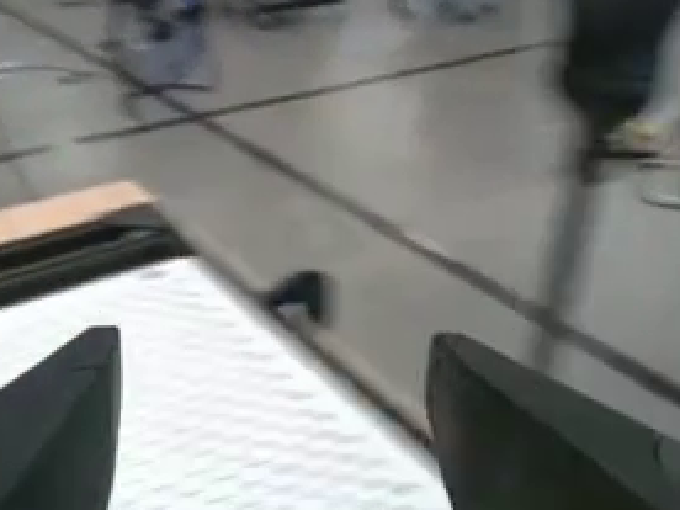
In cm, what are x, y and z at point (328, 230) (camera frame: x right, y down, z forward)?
(-4.6, -8.2, 267.3)

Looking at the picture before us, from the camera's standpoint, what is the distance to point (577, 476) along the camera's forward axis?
0.245 feet

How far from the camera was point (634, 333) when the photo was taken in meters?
2.333

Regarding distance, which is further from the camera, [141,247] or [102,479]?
[141,247]

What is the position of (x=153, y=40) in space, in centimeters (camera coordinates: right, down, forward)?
(-87.5, -100.8, 366.2)

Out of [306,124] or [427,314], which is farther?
[306,124]

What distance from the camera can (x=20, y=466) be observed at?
64 millimetres

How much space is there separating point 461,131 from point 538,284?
118.3 centimetres

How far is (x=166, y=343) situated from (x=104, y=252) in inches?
15.18

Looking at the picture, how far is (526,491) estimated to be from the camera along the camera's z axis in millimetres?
83

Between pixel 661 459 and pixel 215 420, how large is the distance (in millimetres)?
285

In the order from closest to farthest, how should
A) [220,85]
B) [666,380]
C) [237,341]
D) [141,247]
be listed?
[237,341], [141,247], [666,380], [220,85]

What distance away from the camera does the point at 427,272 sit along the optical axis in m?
2.508

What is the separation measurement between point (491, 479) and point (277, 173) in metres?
2.960

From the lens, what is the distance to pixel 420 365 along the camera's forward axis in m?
2.120

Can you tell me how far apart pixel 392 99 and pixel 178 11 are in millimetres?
1117

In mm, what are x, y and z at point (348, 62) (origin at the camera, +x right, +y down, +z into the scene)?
(31, -984, 4151)

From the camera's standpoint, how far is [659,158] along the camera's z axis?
3.358 m

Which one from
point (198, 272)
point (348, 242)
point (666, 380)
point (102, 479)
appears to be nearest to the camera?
point (102, 479)

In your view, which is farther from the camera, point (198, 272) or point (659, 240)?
point (659, 240)

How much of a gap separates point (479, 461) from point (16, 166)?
10.199ft

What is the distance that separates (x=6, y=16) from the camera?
180.66 inches

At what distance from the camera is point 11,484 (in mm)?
61
